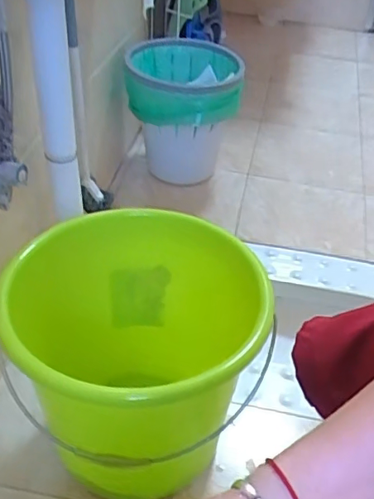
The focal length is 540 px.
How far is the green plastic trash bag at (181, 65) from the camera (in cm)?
116.5
